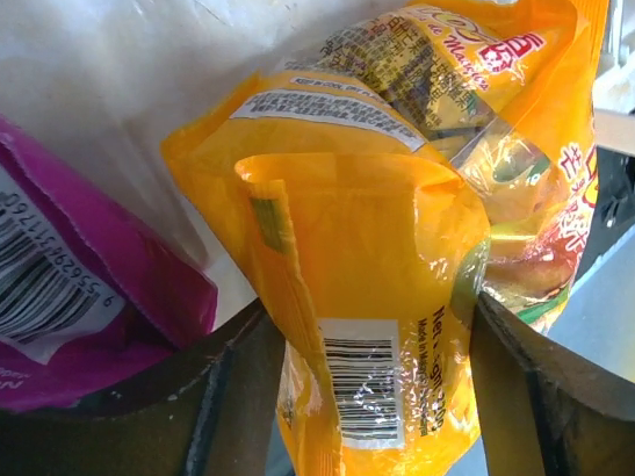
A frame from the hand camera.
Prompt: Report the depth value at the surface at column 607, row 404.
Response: roughly 61 mm

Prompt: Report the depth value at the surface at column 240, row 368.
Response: roughly 87 mm

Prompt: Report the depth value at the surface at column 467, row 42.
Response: roughly 136 mm

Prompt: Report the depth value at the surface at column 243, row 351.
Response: roughly 99 mm

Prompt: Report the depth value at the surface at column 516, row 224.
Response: roughly 131 mm

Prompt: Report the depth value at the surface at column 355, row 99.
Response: roughly 109 mm

